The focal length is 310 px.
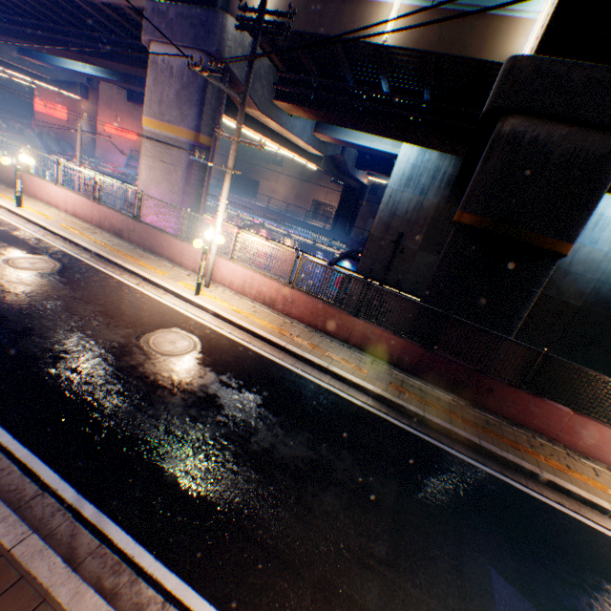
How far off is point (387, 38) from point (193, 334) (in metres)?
11.2

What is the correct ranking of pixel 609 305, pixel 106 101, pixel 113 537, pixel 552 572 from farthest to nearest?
pixel 106 101 → pixel 609 305 → pixel 552 572 → pixel 113 537

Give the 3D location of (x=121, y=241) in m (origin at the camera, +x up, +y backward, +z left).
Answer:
(2.78, -13.18, 7.93)

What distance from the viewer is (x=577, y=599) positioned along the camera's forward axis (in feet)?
15.6

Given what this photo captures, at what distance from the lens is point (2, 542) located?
3.23m

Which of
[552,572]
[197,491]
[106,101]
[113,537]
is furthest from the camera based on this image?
[106,101]

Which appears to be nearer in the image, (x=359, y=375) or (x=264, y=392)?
(x=264, y=392)

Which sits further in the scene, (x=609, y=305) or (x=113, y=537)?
(x=609, y=305)

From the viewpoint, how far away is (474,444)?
745 cm

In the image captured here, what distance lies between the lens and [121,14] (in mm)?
15391

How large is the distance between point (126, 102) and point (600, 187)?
49.4 m

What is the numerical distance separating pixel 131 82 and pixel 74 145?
21.6 metres

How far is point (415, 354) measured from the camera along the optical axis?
9492 millimetres

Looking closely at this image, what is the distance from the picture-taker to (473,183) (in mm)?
9430

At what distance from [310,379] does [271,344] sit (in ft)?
5.64

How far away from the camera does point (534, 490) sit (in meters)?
6.77

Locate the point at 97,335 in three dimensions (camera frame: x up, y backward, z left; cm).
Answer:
(-71, -719, 489)

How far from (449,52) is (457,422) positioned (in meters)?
11.0

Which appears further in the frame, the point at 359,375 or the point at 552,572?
the point at 359,375

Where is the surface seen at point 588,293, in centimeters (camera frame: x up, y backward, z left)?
(64, -1638, -1517)

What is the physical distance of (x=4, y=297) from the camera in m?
7.46

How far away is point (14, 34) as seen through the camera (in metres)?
21.4

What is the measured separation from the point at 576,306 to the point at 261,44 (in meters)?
20.4
